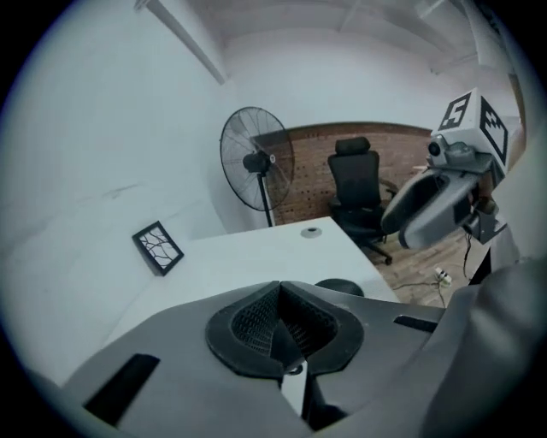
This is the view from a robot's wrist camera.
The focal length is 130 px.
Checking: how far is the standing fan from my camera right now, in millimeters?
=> About 893 mm.
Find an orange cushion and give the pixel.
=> I can't see the orange cushion here.
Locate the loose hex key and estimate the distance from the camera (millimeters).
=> I don't see the loose hex key anywhere in the frame.
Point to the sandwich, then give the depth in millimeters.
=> I can't find the sandwich in this picture.
